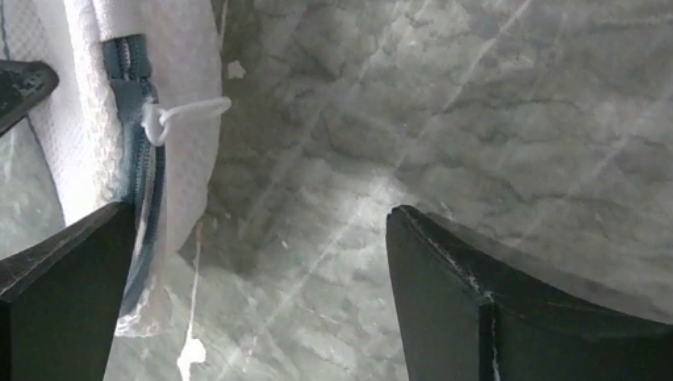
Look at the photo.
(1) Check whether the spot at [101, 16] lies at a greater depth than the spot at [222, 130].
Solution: No
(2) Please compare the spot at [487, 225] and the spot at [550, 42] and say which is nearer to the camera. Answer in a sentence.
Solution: Between the spot at [487, 225] and the spot at [550, 42], the one closer to the camera is the spot at [550, 42].
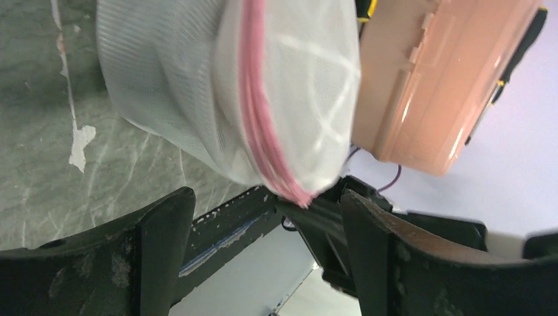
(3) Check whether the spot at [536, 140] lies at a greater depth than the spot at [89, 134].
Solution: Yes
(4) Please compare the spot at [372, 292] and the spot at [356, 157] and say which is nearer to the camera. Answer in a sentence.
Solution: Between the spot at [372, 292] and the spot at [356, 157], the one closer to the camera is the spot at [372, 292].
